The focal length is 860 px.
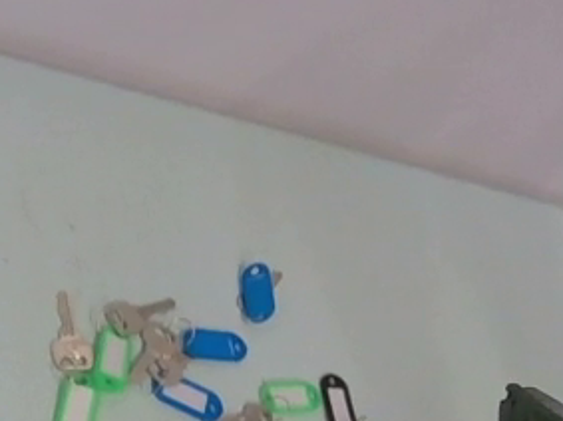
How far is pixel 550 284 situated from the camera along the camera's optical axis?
32.40 inches

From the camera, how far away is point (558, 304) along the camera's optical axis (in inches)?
31.96

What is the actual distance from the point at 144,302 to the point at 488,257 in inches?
14.54

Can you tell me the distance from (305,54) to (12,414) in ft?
1.160

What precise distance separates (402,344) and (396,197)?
15.3 cm

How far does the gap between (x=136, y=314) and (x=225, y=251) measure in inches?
3.92

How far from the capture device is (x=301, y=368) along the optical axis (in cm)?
59.1

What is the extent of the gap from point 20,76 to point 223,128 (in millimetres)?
164

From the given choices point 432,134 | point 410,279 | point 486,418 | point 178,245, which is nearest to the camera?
point 178,245

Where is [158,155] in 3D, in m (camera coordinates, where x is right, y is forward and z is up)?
(-0.090, 0.631, 0.039)

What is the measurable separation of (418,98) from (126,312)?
1.088ft

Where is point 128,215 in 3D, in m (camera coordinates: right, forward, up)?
(-0.105, 0.584, -0.004)

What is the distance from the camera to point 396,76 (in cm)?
70.9

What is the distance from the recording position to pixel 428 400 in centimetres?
64.5

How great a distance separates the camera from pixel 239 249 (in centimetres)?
62.4

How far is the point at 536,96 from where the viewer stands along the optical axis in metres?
0.763

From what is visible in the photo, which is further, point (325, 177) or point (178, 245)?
point (325, 177)

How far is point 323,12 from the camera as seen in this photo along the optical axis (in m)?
0.638

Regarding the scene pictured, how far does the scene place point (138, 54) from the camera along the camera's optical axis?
638mm

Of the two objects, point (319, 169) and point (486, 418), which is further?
point (319, 169)

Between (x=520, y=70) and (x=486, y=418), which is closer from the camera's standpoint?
(x=486, y=418)

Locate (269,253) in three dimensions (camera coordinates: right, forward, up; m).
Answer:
(-0.009, 0.639, -0.033)

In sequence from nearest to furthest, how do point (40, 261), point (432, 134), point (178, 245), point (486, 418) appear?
point (40, 261) < point (178, 245) < point (486, 418) < point (432, 134)
